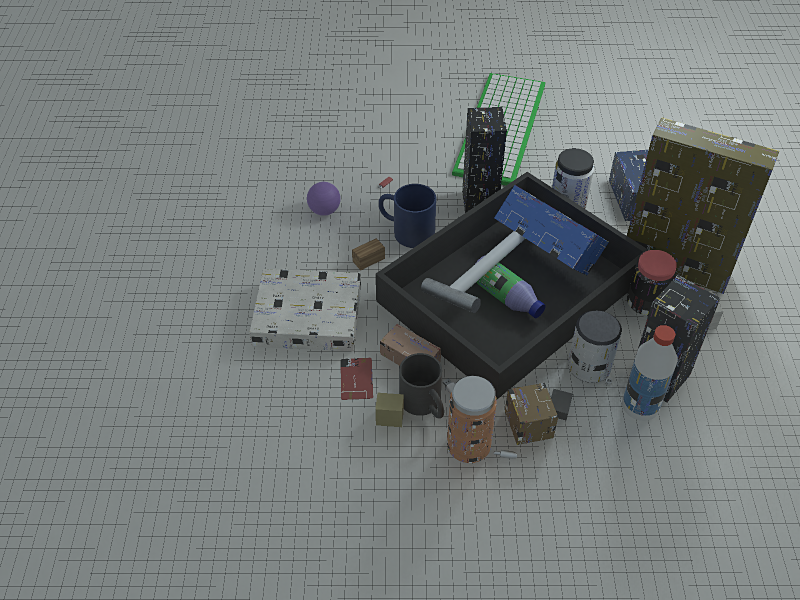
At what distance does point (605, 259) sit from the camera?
1.755 meters

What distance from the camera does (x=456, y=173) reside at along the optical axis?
1909mm

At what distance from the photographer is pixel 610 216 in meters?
1.837

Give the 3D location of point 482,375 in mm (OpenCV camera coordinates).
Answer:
(137, 125, 1536)

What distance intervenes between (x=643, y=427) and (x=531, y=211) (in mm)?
442

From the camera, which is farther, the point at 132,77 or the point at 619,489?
the point at 132,77

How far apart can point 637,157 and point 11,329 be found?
48.33 inches

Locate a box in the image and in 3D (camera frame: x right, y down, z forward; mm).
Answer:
(551, 230), at (273, -125, 1665)

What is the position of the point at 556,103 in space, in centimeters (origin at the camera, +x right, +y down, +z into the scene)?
(35.2, -44.2, 207.8)

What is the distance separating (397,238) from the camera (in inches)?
70.32

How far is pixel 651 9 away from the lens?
91.78 inches

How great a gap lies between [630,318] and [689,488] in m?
0.346

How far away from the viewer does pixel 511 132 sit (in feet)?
6.510

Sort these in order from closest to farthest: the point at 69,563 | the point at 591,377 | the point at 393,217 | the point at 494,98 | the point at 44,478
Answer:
the point at 69,563, the point at 44,478, the point at 591,377, the point at 393,217, the point at 494,98

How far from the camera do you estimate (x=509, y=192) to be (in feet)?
5.869

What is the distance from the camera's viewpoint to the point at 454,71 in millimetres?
2159

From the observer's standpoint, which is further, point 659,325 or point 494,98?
point 494,98

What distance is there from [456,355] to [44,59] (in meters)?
1.312
